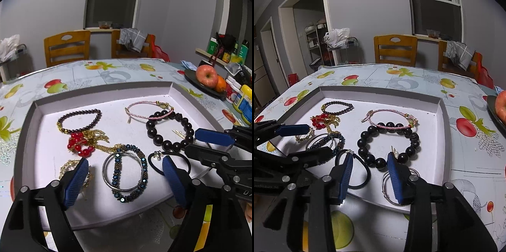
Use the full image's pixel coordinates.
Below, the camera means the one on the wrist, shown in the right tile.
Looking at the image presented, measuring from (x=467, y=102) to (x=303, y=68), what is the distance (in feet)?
8.755

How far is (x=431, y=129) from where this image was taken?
19.3 centimetres

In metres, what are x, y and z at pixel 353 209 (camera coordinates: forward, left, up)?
(0.110, 0.029, -0.096)

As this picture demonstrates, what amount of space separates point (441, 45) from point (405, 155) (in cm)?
106.3

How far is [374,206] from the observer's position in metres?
0.113

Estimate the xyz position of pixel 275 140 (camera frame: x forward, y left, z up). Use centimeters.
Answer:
(17.2, 20.9, -2.8)

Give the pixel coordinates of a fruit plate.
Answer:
[500, 122]

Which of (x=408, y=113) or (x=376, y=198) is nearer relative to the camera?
(x=376, y=198)

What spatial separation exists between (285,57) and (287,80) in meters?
0.589

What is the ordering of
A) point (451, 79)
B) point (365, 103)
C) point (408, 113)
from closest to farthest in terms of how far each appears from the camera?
point (408, 113)
point (365, 103)
point (451, 79)

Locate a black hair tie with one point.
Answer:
(357, 172)

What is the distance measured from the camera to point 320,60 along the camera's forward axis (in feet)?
6.629

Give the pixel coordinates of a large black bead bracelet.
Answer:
(387, 142)

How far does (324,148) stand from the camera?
0.125 metres

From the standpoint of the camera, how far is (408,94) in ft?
0.723

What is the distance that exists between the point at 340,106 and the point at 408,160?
192mm

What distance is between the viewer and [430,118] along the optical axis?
0.213 metres

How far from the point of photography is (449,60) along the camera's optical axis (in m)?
0.802

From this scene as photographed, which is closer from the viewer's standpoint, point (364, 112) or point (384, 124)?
point (384, 124)

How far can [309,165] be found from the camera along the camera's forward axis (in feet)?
0.340
